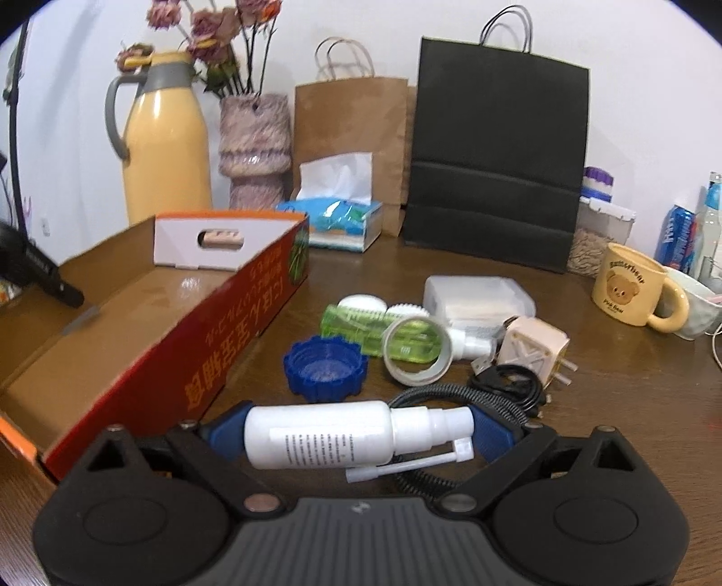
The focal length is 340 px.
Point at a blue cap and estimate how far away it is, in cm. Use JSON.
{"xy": [326, 369], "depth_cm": 21.8}
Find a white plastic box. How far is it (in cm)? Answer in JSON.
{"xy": [477, 296], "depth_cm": 26.1}
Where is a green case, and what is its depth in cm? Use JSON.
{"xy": [357, 327], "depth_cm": 24.0}
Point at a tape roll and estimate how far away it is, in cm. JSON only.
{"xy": [418, 350], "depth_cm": 23.5}
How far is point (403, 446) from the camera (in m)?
0.115
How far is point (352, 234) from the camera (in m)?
0.434
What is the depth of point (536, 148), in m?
0.371
